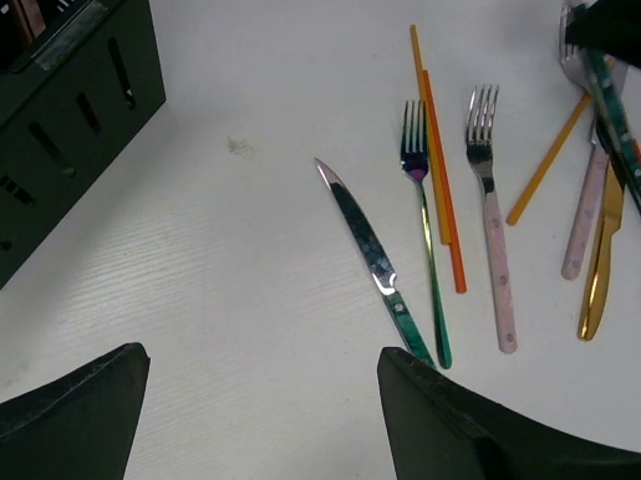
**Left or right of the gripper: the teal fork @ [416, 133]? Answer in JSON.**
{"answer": "right"}

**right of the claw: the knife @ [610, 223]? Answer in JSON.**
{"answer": true}

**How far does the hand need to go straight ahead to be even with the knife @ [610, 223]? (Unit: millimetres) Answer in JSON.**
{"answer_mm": 228}

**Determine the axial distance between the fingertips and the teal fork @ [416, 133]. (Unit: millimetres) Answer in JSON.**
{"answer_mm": 271}

